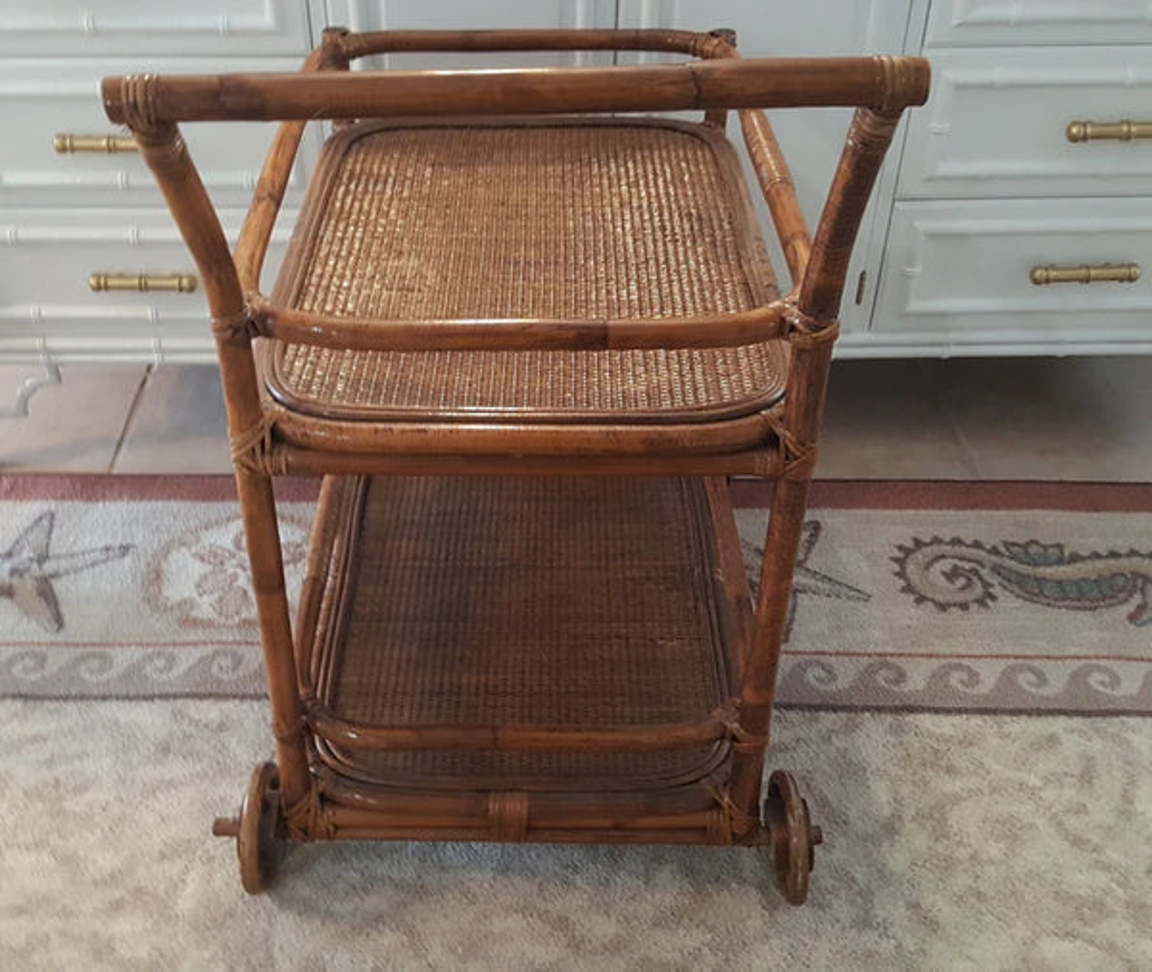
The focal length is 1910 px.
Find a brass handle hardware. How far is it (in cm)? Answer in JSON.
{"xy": [1085, 273], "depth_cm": 218.1}
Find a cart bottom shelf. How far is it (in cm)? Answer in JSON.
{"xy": [523, 631], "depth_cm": 192.5}
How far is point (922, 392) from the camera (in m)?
2.533
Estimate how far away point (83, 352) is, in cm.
221.1
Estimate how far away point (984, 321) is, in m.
2.245
